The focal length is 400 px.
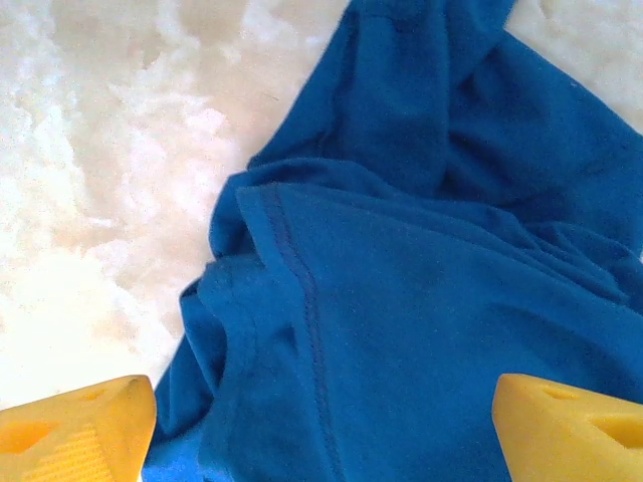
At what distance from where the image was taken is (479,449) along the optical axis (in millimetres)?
121

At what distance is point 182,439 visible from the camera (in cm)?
19.5

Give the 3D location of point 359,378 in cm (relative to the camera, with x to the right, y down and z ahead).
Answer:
(1.3, 4.5, 13.5)

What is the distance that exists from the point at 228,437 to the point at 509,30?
24.7 cm

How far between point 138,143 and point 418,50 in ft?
0.523

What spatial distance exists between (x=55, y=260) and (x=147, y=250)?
5.6 centimetres

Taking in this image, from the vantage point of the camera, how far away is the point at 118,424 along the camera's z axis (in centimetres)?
7.8

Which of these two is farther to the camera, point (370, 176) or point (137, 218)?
point (137, 218)

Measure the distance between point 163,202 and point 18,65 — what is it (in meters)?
0.117

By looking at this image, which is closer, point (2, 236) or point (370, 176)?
point (370, 176)

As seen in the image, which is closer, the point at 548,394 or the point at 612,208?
the point at 548,394

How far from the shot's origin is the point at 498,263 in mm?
137

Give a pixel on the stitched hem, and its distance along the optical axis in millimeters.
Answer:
[302,302], 156 millimeters

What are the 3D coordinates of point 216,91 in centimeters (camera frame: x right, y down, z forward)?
(-5.9, -8.7, 22.2)

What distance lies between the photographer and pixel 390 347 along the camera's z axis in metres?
0.135

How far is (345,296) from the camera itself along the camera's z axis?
146 mm

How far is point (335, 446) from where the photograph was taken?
5.20 inches

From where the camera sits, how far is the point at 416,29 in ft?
0.601
